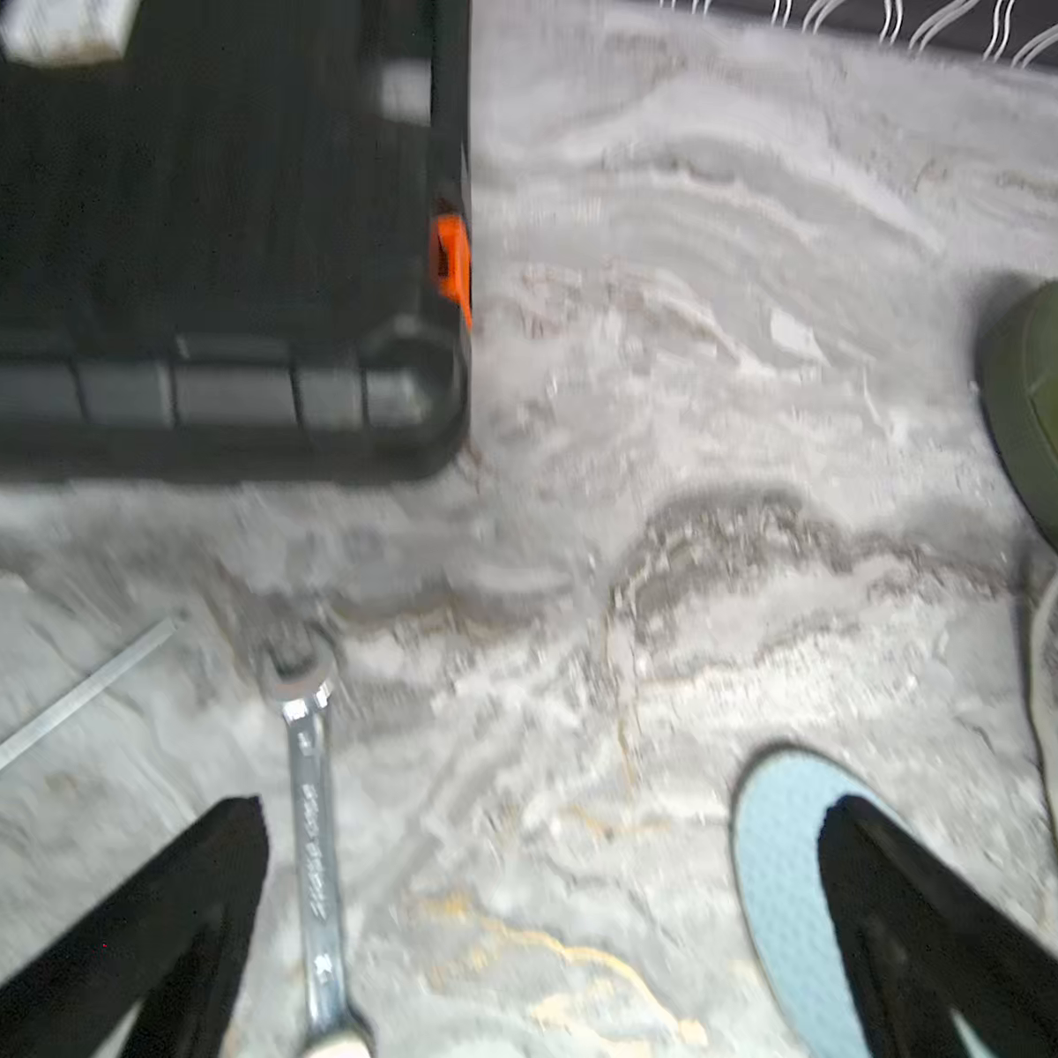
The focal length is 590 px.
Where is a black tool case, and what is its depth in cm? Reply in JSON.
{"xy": [78, 227], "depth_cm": 20.2}
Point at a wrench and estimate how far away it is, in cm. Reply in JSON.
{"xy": [311, 796], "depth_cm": 22.4}
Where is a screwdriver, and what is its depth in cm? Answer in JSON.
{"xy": [33, 743], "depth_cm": 21.9}
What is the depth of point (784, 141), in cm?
36.4
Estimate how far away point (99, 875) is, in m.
0.210
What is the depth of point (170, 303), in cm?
19.6
